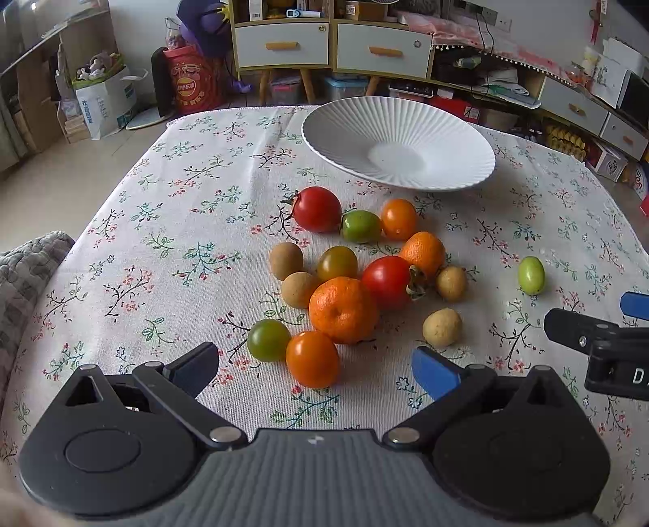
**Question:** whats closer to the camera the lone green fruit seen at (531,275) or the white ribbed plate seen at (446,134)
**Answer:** lone green fruit

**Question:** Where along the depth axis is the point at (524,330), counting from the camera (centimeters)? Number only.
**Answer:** 19.6

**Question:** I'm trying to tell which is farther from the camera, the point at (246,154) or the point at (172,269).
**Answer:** point at (246,154)

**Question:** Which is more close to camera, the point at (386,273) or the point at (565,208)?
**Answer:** point at (386,273)

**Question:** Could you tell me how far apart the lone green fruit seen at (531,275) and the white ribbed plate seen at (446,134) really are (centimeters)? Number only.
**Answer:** 20.5

